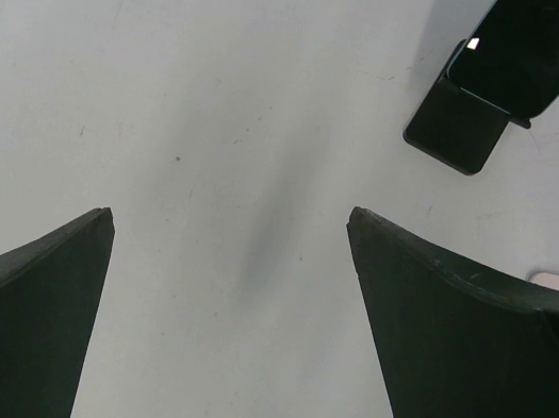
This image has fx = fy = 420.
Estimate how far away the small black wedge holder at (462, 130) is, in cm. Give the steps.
True span ≈ 7.0 cm
Edges: (424, 100), (494, 145)
Apparent span = √((494 − 424)² + (145 − 100)²) = 83 px
Distance = focal length × true span / apparent span = 420 × 7.0 / 83 = 35.4 cm
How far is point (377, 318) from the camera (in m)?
0.122
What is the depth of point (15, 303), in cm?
8.4
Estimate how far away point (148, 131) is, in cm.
41.1
